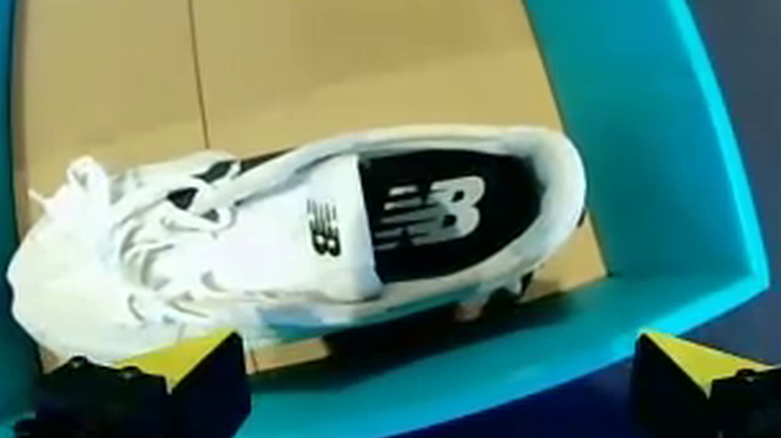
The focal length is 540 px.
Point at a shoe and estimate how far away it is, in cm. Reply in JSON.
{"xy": [385, 224], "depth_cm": 25.5}
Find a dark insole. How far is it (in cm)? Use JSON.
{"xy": [441, 206], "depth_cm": 25.8}
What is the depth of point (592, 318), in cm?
20.5
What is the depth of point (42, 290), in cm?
20.1
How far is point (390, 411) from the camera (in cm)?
15.2
